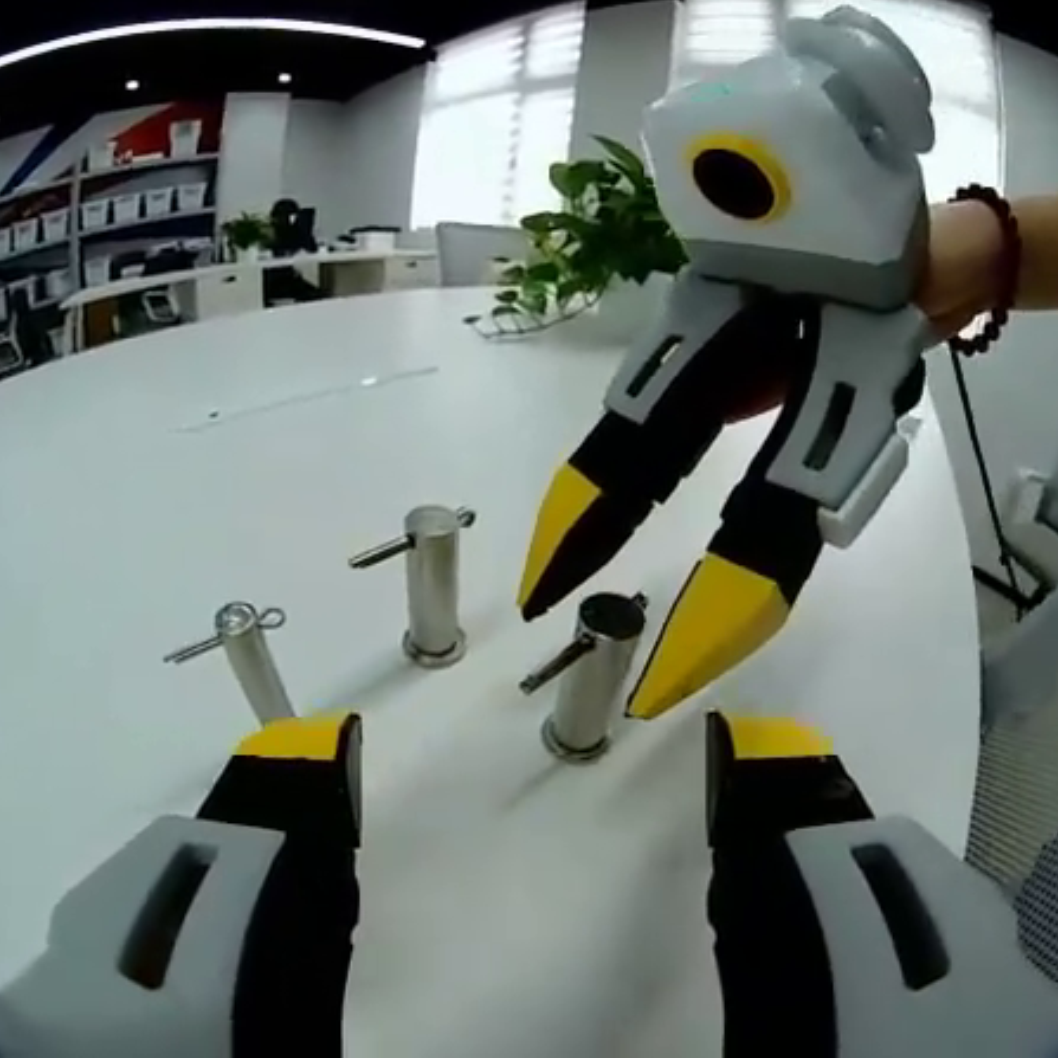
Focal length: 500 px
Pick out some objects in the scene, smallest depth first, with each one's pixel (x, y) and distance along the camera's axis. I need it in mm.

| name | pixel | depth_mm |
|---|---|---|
| green potted plant | [609, 228] | 698 |
| white desk | [204, 292] | 2238 |
| green potted plant | [244, 235] | 2635 |
| white storage bin | [185, 136] | 3056 |
| white storage bin | [157, 202] | 3190 |
| white storage bin | [190, 197] | 3427 |

